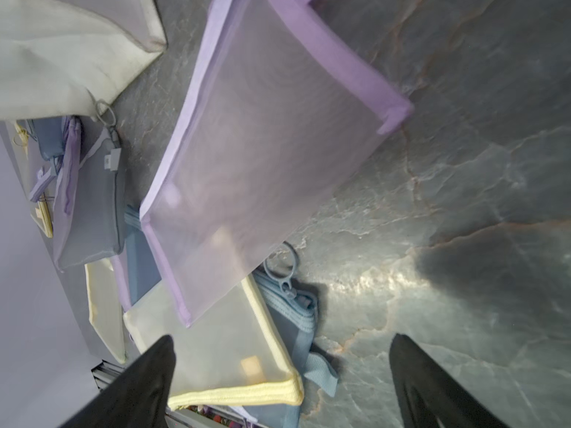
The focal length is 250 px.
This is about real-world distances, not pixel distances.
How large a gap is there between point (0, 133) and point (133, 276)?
2.081 ft

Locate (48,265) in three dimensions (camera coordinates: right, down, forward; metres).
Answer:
(-0.588, 0.120, 0.606)

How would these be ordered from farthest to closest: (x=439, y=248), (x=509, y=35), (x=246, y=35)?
(x=246, y=35) > (x=439, y=248) > (x=509, y=35)

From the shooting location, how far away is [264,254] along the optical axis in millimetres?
174

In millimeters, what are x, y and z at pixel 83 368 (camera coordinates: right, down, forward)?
(-516, 368, 628)

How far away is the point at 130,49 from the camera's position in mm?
181

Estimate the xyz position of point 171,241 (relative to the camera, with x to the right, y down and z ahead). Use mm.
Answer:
(-110, 24, 239)

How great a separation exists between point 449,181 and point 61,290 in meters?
0.836

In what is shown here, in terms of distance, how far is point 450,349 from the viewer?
0.396 ft

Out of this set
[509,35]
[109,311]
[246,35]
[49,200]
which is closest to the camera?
[509,35]

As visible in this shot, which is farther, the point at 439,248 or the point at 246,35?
the point at 246,35

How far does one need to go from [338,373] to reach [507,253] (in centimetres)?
11.8

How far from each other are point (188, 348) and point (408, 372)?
0.226m

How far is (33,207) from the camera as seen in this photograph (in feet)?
1.740

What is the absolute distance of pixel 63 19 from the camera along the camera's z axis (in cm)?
14.7

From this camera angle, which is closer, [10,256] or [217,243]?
[217,243]

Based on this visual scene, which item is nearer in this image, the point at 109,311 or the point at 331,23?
the point at 331,23

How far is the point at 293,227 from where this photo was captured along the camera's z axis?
6.07 inches

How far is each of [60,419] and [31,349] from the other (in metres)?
0.175

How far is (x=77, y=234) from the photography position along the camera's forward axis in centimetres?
27.5

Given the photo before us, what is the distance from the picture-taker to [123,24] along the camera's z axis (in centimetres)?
15.8

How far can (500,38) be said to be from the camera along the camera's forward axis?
8.5 centimetres

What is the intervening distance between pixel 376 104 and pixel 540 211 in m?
0.071
